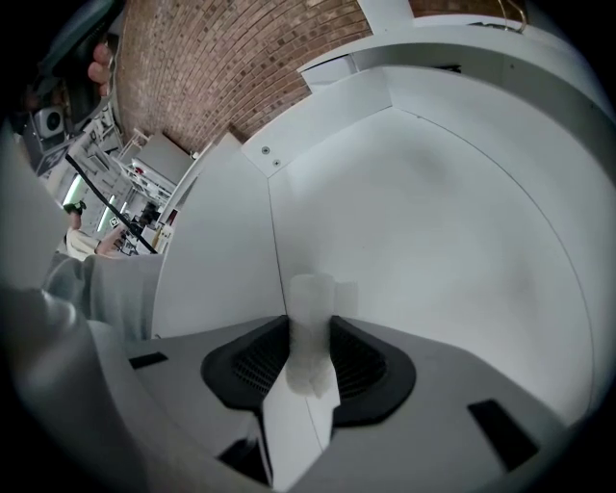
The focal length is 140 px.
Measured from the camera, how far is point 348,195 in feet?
0.536

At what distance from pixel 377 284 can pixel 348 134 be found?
0.239 metres

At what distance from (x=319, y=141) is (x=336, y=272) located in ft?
0.774

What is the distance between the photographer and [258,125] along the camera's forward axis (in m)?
1.100

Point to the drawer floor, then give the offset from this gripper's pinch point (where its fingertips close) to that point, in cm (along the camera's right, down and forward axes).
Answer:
(433,222), offset (12.0, -7.4, 0.1)

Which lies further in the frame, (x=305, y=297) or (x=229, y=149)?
(x=229, y=149)

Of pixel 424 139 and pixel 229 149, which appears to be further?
pixel 229 149

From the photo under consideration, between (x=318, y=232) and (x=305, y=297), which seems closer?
(x=305, y=297)

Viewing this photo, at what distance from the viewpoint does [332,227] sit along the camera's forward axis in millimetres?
160

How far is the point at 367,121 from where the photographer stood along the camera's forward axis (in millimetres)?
197

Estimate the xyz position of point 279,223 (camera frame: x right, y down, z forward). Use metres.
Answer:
(-0.041, -0.032, 0.203)

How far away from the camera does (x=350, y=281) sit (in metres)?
0.130

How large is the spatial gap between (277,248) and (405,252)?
14.6 cm

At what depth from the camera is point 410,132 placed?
0.486 feet

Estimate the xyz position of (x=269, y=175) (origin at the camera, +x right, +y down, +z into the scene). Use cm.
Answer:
(-7.6, -13.9, 26.5)

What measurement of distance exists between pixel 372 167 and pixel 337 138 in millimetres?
108

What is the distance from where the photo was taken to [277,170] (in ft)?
0.858

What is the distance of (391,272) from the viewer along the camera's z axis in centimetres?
11.5
